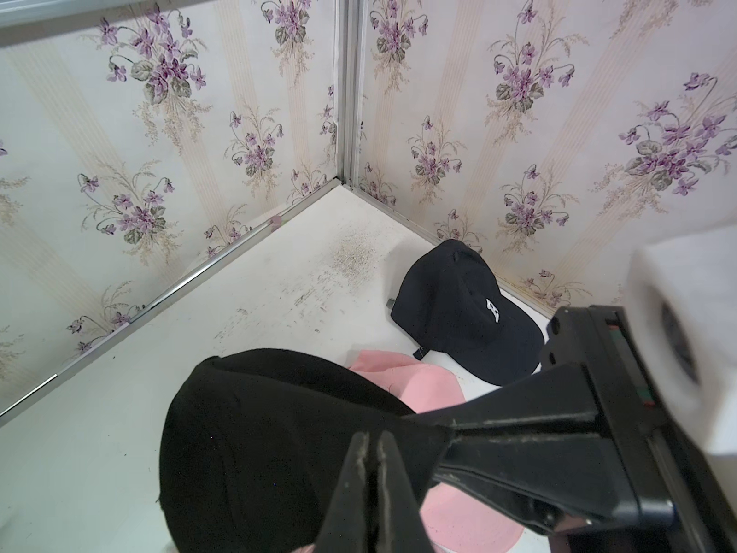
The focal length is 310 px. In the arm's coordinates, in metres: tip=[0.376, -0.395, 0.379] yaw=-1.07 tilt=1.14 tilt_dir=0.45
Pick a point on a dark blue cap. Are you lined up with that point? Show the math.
Dark blue cap: at (464, 311)
Going straight down, the gripper lands at: (346, 513)
Error right in the picture ≈ 0.166 m
Error up in the picture ≈ 0.230 m
Picture right, in the arm's axes = (cos(yaw), sin(yaw)) = (cos(-1.07), sin(-1.07)) = (0.480, -0.877)
Picture up, in the arm's axes = (-sin(yaw), cos(yaw)) = (0.877, 0.480)
Move = error right × picture right + error up × picture up = 0.166 × (0.480, -0.877) + 0.230 × (0.877, 0.480) = (0.281, -0.035) m
New position = tip + move = (0.376, -0.395) + (0.281, -0.035) = (0.657, -0.430) m
Distance to move = √(0.281² + (-0.035)²) = 0.283 m
Lined up (within 0.02 m)? 0.283 ≥ 0.02, so no
